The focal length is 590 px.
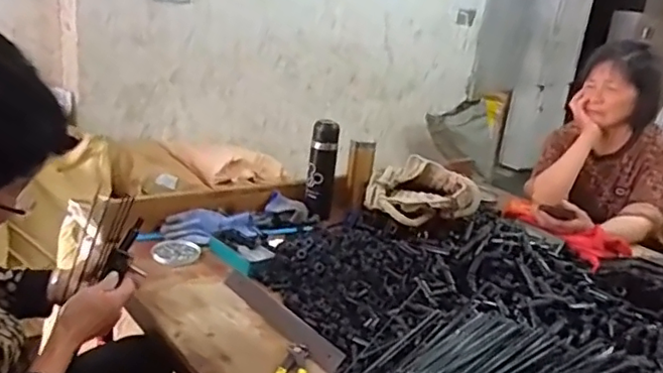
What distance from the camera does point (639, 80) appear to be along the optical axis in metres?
1.471

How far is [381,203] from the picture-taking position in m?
1.282

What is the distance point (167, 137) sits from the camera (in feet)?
8.841

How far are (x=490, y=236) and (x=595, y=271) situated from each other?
0.207 m

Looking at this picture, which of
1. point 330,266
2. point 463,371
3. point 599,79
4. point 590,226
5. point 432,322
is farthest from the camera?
point 599,79

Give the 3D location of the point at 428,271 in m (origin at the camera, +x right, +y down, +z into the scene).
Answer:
(0.182, 0.161, 1.110)

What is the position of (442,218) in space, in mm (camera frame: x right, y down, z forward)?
(241, 70, 1284)

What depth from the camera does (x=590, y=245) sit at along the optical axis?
4.287 ft

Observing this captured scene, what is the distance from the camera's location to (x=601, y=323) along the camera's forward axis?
959 millimetres

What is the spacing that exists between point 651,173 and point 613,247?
0.338 m

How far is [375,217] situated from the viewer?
1.340 meters

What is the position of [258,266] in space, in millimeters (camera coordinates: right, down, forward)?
(-133, 148, 1079)

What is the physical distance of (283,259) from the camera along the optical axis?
3.599ft

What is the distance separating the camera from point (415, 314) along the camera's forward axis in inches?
38.80

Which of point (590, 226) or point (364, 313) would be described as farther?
point (590, 226)

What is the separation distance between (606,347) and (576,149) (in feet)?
2.596

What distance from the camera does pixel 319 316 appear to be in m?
0.948

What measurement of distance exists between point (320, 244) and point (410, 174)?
303 mm

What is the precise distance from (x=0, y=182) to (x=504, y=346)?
68.6 cm

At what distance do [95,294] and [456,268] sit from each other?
652mm

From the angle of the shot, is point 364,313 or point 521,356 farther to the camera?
point 364,313

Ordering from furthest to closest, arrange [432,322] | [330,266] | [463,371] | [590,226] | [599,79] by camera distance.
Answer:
[599,79] → [590,226] → [330,266] → [432,322] → [463,371]
